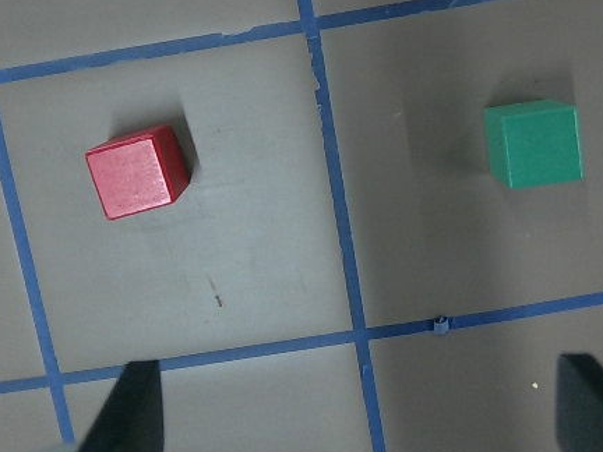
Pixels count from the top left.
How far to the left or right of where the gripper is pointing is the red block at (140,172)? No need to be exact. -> The TCP must translate sideways to align with the red block at (140,172), by 12 cm left.
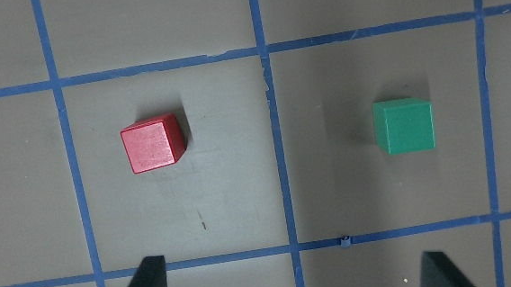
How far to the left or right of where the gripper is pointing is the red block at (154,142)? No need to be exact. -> The TCP must translate sideways to align with the red block at (154,142), by 12 cm left.
